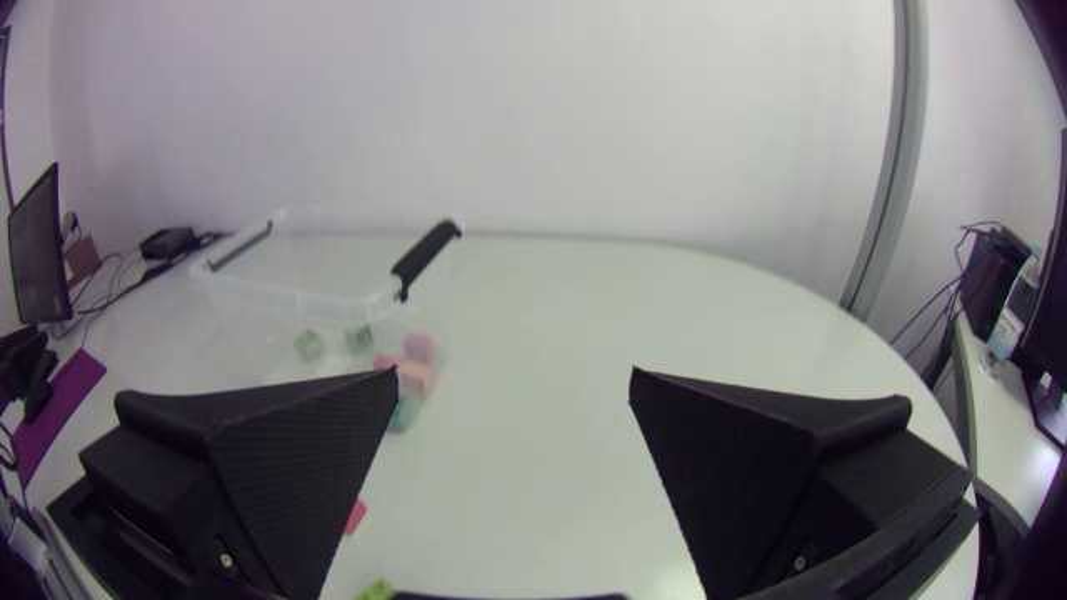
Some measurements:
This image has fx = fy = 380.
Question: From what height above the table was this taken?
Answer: about 31.5 cm

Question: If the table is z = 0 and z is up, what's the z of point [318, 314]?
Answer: about 16.8 cm

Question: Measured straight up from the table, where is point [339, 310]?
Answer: about 17.4 cm

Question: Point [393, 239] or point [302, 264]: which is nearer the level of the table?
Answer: point [302, 264]

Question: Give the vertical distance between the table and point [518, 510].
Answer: about 0.0 cm

